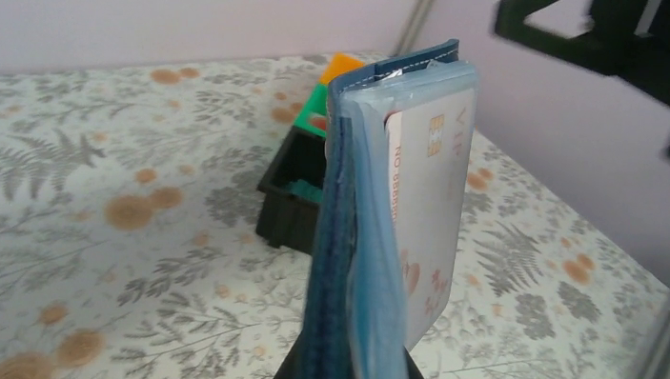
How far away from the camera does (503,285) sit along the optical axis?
52.0 cm

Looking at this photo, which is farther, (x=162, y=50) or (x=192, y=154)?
(x=162, y=50)

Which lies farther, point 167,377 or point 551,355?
point 551,355

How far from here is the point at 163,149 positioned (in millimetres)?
502

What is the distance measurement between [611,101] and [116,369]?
77.7 cm

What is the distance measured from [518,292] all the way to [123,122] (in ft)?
1.772

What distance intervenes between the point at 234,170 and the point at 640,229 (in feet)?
2.251

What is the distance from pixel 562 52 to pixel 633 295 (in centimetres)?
56.6

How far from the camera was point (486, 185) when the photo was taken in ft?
2.214

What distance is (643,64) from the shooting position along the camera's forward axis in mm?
185

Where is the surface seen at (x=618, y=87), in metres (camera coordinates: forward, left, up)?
(0.670, -0.471, 0.170)

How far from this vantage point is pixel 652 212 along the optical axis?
68.0 centimetres

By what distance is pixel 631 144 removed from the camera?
67.5 cm

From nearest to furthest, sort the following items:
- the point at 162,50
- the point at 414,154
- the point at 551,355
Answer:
the point at 414,154, the point at 551,355, the point at 162,50

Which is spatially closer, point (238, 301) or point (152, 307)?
point (152, 307)

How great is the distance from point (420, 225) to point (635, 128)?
72.9cm

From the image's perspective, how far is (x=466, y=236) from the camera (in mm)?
563

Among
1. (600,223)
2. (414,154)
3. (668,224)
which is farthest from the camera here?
(600,223)

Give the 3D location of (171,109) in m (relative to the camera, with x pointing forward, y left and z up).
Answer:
(0.556, 0.221, 0.107)

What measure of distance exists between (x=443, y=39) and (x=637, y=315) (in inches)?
24.48

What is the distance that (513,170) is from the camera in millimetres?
734

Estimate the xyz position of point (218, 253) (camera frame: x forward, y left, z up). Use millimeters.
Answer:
(422, 118, -65)

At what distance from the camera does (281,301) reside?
406 millimetres
